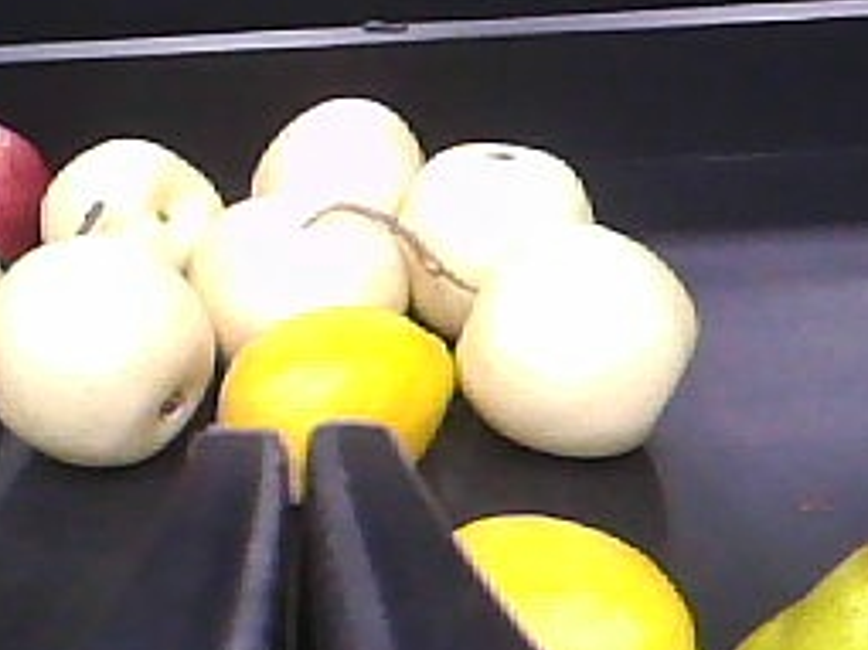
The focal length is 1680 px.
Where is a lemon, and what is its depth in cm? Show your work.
Position in the image: (314, 369)
Opposite edges: (223, 421), (450, 361)
Span in the image = sqrt((450 - 223)^2 + (421 - 361)^2) = 235 px
Actual span: about 8.2 cm
Distance from the camera = focal length * actual span / span in the image = 1680 * 8.2 / 235 = 58.6 cm
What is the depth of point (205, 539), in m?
0.098
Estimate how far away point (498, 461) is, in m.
0.598
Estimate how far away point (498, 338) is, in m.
0.579
